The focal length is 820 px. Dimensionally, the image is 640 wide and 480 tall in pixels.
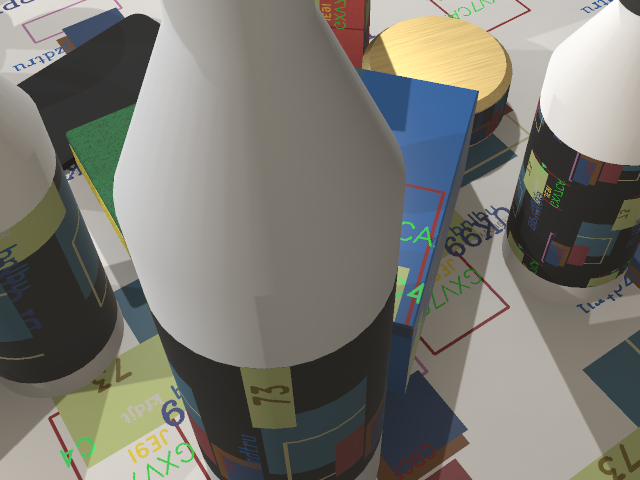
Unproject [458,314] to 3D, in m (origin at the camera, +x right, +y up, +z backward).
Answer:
(0.068, -0.037, -0.402)

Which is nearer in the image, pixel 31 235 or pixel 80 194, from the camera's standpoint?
pixel 31 235

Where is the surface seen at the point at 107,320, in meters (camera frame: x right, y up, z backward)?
(-0.097, -0.037, -0.375)

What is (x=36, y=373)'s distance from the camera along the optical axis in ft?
1.19

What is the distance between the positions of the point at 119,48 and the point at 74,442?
0.846 feet

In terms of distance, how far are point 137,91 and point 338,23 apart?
0.423 feet

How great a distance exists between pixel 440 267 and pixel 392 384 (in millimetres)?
76

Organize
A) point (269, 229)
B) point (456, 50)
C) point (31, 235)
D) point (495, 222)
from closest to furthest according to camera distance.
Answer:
1. point (269, 229)
2. point (31, 235)
3. point (495, 222)
4. point (456, 50)

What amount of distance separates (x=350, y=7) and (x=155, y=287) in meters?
0.28

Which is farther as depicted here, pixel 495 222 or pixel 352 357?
pixel 495 222

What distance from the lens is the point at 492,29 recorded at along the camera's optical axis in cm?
52.9

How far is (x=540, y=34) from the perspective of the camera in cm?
52.5

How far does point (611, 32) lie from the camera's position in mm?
301

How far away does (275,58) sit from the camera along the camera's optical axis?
0.16 meters

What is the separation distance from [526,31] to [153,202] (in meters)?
0.40

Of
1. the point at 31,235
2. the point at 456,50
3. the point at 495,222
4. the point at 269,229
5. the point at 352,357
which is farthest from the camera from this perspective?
the point at 456,50

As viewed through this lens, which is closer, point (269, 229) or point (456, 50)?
point (269, 229)

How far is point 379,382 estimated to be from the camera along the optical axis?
26.9cm

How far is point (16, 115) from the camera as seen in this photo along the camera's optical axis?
281mm

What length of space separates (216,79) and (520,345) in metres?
0.27

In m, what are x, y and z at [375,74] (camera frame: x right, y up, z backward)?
(0.028, 0.084, -0.416)

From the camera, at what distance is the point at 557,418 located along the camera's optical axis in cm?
36.8

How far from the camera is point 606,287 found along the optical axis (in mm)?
398
